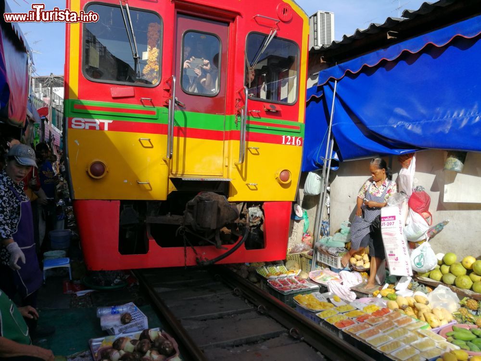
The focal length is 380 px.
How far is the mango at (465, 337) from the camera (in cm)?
344.3
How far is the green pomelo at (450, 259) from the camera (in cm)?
454.3
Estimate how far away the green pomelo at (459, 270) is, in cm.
437.9
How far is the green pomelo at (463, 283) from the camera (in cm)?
423.4
